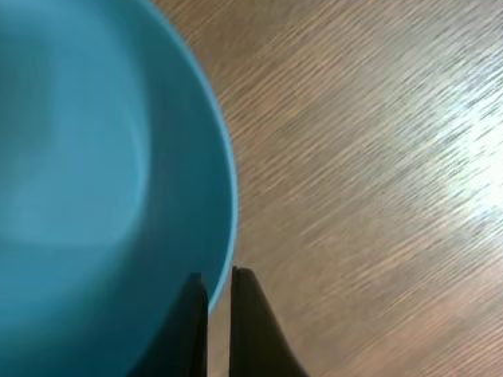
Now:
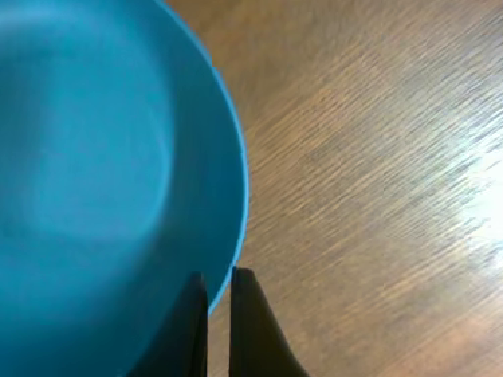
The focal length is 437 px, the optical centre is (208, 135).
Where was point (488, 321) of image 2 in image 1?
[474, 296]
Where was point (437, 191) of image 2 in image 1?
[425, 163]
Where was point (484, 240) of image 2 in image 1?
[473, 214]
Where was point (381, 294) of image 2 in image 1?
[363, 273]
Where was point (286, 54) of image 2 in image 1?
[257, 11]
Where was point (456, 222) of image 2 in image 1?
[444, 195]
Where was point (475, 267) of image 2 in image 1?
[462, 242]
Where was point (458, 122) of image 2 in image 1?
[449, 87]
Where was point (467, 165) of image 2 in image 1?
[457, 134]
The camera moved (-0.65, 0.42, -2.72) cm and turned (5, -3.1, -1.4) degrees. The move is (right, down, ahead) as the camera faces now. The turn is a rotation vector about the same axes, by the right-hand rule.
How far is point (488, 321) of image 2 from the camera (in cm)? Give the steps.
In image 1: (474, 296)
Lens distortion: small
Without the rotation = (474, 296) rotated by (-5, 3.1, 1.4) degrees = (514, 355)
Parallax in y = 355 - 321 = 34 px
Pixels from centre = 355 - 135 = 220 px
Depth = (focal length * move down - pixels from centre * move ahead) / parallax = (437 * 0.42 - 220 * (-2.72)) / 34 = (183.54 - (-598.4)) / 34 = 781.94 / 34 = 23.0 cm
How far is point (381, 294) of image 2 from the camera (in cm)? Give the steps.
In image 1: (363, 273)
Lens distortion: small
Without the rotation = (363, 273) rotated by (-5, 3.1, 1.4) degrees = (392, 324)
Parallax in y = 324 - 294 = 30 px
Pixels from centre = 324 - 135 = 189 px
Depth = (focal length * move down - pixels from centre * move ahead) / parallax = (437 * 0.42 - 189 * (-2.72)) / 30 = (183.54 - (-514.08)) / 30 = 697.62 / 30 = 23.3 cm
